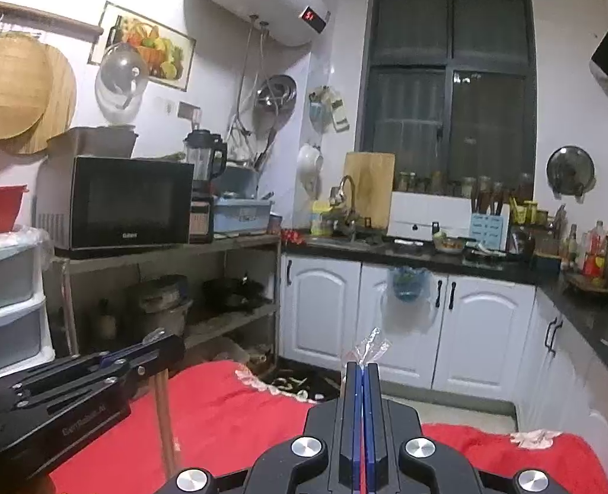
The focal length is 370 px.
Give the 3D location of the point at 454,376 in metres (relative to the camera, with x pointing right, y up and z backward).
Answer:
(0.707, -0.613, -1.547)

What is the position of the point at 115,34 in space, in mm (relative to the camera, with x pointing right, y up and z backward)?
(-814, 890, -1182)

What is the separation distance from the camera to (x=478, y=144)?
6.630ft

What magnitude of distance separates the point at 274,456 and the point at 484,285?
1597 millimetres

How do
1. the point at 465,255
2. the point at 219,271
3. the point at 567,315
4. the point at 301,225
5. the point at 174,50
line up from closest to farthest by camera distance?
the point at 567,315, the point at 174,50, the point at 465,255, the point at 219,271, the point at 301,225

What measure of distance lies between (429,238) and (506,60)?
1.324 meters

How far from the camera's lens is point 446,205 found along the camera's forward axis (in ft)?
6.683

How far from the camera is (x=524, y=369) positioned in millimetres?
1329

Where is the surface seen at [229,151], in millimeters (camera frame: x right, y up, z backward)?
(-425, 532, -1966)

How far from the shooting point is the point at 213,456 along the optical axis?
1.516 feet

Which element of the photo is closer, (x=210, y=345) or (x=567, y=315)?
(x=567, y=315)

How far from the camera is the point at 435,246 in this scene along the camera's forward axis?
6.281 ft

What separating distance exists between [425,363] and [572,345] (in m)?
0.894

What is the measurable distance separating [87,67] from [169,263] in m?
0.985

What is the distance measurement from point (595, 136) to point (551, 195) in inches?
19.11

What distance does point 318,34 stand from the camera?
1.921m

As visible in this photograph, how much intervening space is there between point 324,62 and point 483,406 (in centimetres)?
226.8

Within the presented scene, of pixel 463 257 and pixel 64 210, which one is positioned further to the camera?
pixel 463 257

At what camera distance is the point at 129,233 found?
993 millimetres

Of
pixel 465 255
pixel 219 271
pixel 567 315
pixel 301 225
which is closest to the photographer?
pixel 567 315

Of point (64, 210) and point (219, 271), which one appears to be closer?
point (64, 210)

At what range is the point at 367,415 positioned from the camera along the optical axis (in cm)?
9.2

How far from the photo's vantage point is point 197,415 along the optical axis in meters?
0.568
